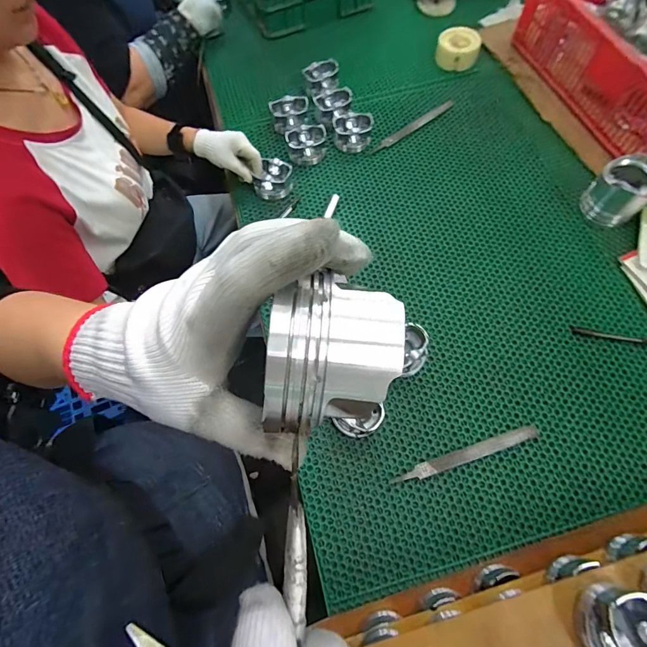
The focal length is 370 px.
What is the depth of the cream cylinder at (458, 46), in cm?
91.5
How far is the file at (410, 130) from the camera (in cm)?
83.5
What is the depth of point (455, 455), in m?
0.565
